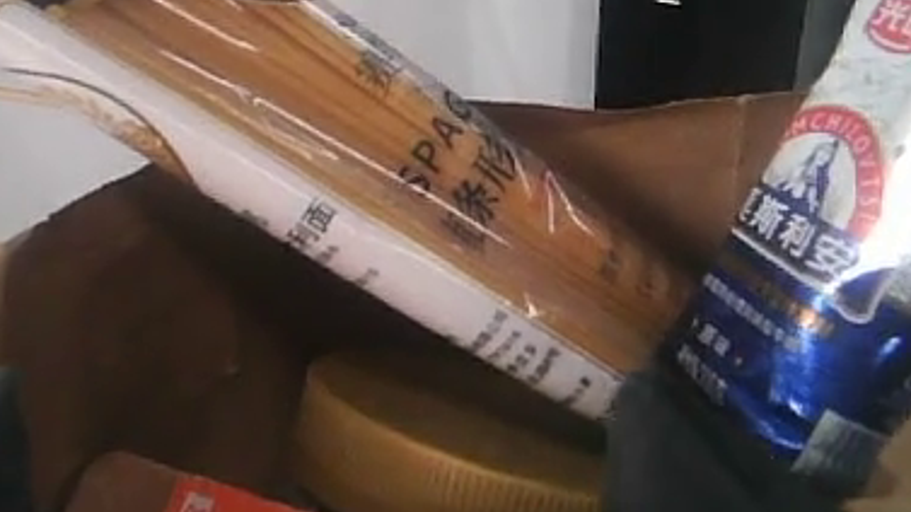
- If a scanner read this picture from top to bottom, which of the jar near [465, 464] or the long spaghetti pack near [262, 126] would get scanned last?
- the jar
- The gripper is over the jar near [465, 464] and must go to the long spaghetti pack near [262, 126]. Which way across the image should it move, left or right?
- left
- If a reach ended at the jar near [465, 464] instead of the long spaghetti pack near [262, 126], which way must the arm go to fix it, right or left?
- left
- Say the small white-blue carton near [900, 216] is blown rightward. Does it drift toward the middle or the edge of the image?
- the edge
